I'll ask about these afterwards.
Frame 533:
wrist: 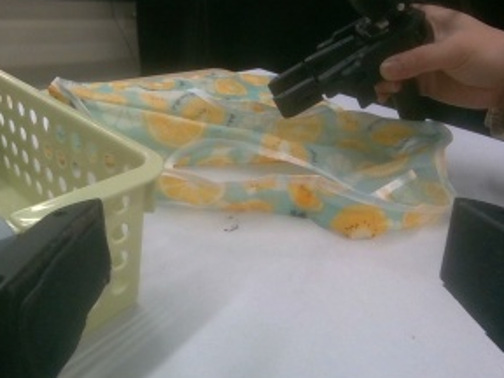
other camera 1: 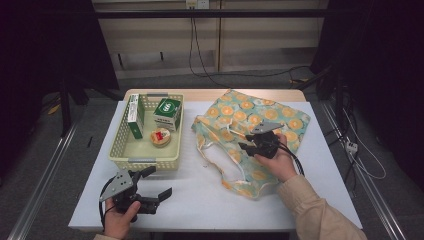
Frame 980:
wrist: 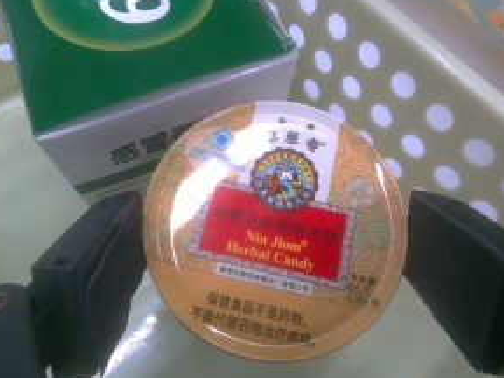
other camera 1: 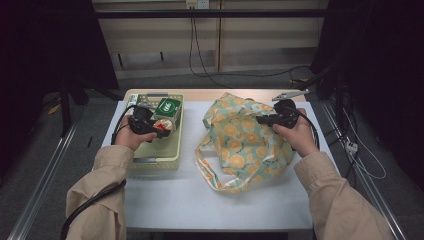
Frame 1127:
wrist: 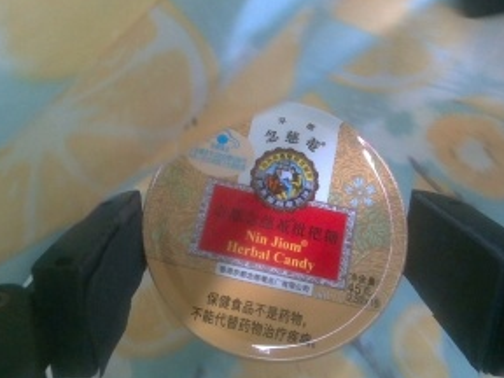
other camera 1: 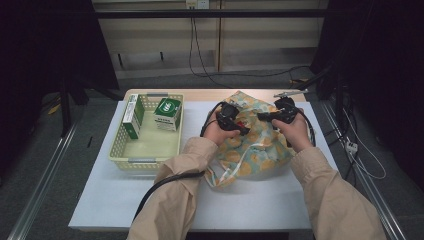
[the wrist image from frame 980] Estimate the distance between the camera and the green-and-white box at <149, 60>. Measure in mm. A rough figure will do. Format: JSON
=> {"answer_mm": 104}
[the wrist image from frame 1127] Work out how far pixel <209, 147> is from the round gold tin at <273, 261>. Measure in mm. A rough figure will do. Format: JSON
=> {"answer_mm": 30}
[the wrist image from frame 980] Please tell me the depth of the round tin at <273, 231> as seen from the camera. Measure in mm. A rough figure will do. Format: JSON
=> {"answer_mm": 86}
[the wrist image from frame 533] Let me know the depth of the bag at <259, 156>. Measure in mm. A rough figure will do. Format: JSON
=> {"answer_mm": 349}
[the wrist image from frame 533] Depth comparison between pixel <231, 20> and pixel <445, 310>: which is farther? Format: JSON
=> {"answer": "pixel <231, 20>"}
